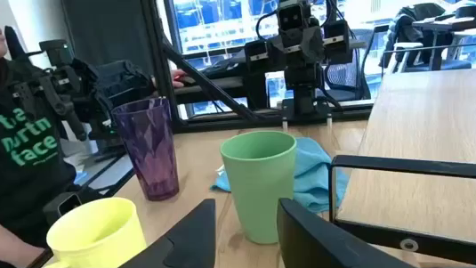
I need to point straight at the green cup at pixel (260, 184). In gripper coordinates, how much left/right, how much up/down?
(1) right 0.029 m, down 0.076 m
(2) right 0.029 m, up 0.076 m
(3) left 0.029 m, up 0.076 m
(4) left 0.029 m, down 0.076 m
(1) right 0.029 m, down 0.076 m
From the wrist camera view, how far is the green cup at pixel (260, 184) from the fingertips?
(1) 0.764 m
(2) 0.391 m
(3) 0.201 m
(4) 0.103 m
(3) 0.201 m
